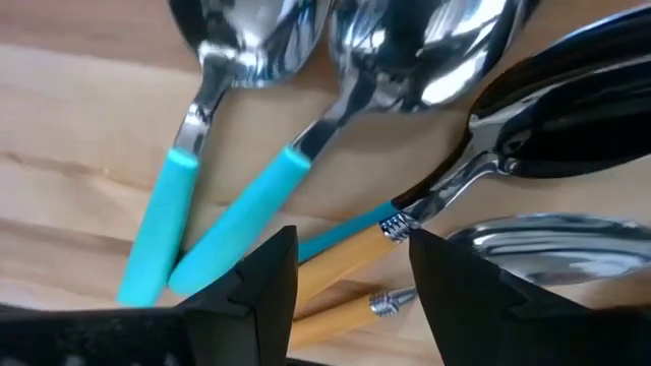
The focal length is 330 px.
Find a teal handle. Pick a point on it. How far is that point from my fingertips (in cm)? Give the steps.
Where the fingertips would meet: pixel (363, 238), depth ≈ 10.9 cm
Teal handle: pixel (222, 247), depth ≈ 12.8 cm
Ahead = object depth - fingertip depth = 12.8 - 10.9 = 1.9 cm
Right of the fingertips ≈ -5.3 cm
Down from the fingertips ≈ 0.7 cm
Straight-line distance = √(ahead² + right² + down²) = √(1.9² + (-5.3)² + 0.7²) = 5.7 cm
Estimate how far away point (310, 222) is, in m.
0.129
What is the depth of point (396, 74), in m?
0.081
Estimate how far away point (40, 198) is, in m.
0.149
